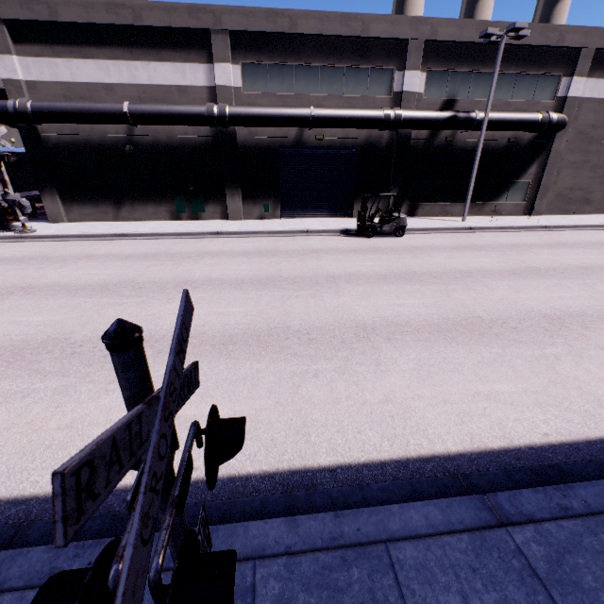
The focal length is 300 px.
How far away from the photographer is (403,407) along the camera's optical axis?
493 cm

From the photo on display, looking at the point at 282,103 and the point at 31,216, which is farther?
the point at 31,216

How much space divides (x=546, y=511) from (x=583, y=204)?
2870 centimetres

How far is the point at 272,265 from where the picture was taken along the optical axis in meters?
11.9

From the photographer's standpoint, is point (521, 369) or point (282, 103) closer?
point (521, 369)

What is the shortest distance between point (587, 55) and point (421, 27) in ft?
35.8

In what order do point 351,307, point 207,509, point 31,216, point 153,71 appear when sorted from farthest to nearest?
point 31,216 → point 153,71 → point 351,307 → point 207,509

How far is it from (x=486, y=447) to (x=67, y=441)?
233 inches

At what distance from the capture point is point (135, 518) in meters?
0.84

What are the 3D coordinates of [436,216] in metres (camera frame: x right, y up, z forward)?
(9.73, 6.18, 21.86)

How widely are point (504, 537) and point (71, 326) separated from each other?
8996 millimetres

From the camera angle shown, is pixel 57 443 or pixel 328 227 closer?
pixel 57 443

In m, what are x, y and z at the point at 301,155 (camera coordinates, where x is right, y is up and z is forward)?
(-0.03, 9.46, 19.47)

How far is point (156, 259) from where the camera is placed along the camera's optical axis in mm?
12727

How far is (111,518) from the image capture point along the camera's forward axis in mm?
3297

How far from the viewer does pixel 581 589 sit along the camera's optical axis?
2604mm

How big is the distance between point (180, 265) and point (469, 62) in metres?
20.7

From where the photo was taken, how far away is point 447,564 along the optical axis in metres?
2.76

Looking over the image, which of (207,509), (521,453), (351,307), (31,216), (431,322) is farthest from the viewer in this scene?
(31,216)

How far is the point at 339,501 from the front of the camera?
11.4 feet

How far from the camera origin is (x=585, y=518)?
10.3 ft

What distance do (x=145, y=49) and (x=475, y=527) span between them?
23.0m

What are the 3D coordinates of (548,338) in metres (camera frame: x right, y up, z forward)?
(5.67, -0.83, 6.94)
